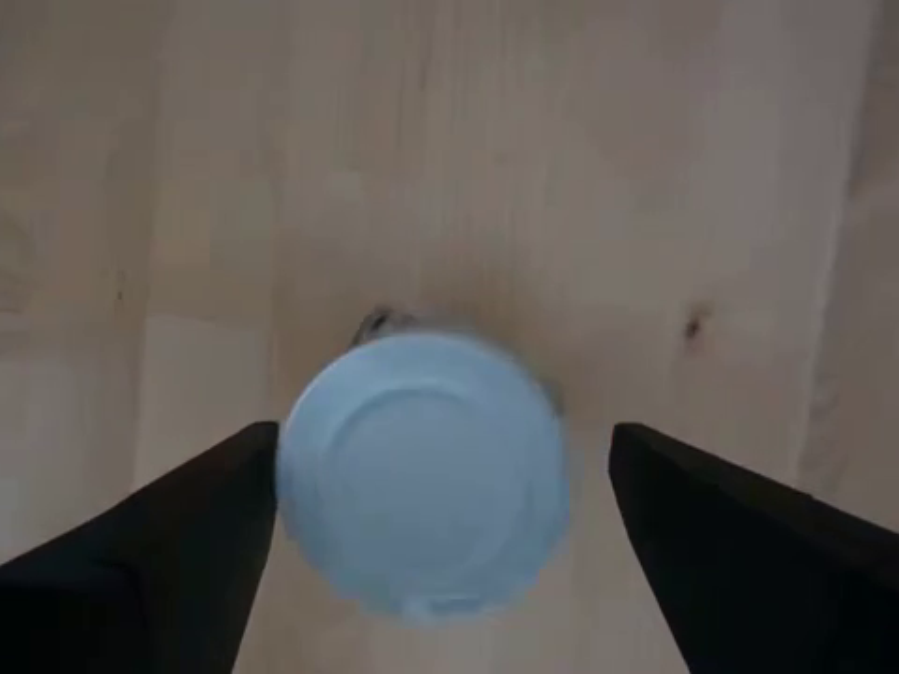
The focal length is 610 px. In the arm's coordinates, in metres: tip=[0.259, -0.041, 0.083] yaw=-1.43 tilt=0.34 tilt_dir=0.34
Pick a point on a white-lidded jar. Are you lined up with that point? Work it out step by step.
White-lidded jar: pixel (424, 474)
Where the gripper would land: (449, 448)
Offset right in the picture ≈ -0.004 m
Offset up in the picture ≈ 0.000 m
Picture right, in the arm's axes = (cos(yaw), sin(yaw)) = (cos(-1.43), sin(-1.43)) = (0.140, -0.990)
Picture up, in the arm's axes = (-sin(yaw), cos(yaw)) = (0.990, 0.140)
Move = offset right × picture right + offset up × picture up = -0.004 × (0.140, -0.990) + 0.000 × (0.990, 0.140) = (-0.001, 0.004) m
Goal = tip + move = (0.259, -0.041) + (-0.001, 0.004) = (0.258, -0.037) m
Distance to move = √((-0.001)² + 0.004²) = 0.004 m
Lined up (within 0.02 m)? 0.004 < 0.02, so yes
